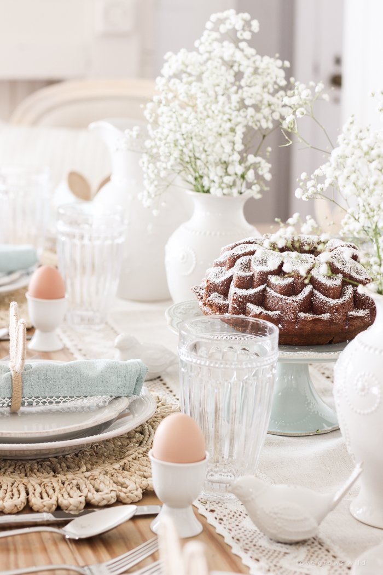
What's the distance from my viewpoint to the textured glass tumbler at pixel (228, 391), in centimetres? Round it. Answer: 91
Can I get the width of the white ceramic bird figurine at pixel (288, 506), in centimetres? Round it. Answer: 5
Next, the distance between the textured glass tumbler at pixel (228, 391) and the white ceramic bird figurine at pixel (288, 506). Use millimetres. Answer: 124
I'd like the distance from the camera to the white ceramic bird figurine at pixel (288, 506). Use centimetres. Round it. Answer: 84
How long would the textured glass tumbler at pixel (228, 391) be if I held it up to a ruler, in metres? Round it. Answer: 0.17
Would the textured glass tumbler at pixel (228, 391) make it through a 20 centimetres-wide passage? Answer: Yes
